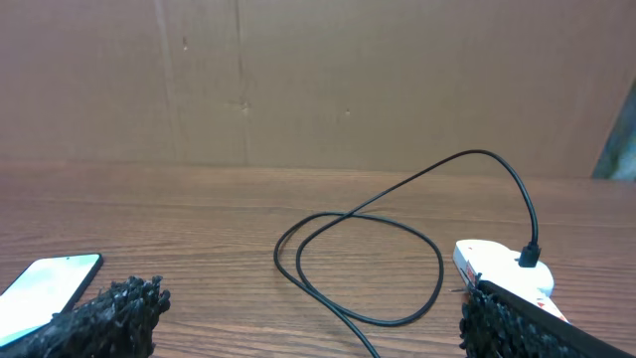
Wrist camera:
Report the depth value at point column 457, row 183.
a) 57.4 centimetres
b) 26.6 centimetres
a)

Is the camera more than 28 centimetres away from point column 48, row 205?
a) Yes
b) No
a)

please estimate depth for point column 441, row 222
a) 81.3 centimetres
b) 46.2 centimetres
c) 26.3 centimetres
b)

How far is point column 186, row 40 from me, looking through this camera?
a) 55.6 centimetres
b) 101.0 centimetres
a)

Is point column 487, row 290 more in the foreground than point column 30, row 234?
a) No
b) Yes
b)

Say the depth of point column 172, row 112.
a) 61.0 centimetres
b) 179.8 centimetres
c) 104.7 centimetres
a)

